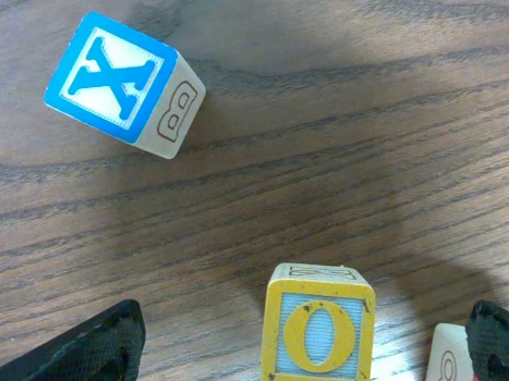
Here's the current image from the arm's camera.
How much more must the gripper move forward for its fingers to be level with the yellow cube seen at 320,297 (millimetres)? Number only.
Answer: 6
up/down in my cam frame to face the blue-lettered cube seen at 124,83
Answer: up
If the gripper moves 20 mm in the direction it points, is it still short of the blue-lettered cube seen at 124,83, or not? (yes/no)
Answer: yes
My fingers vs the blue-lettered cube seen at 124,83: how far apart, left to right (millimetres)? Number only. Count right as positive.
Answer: -51
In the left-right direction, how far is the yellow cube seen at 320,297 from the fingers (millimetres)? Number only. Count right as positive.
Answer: +6
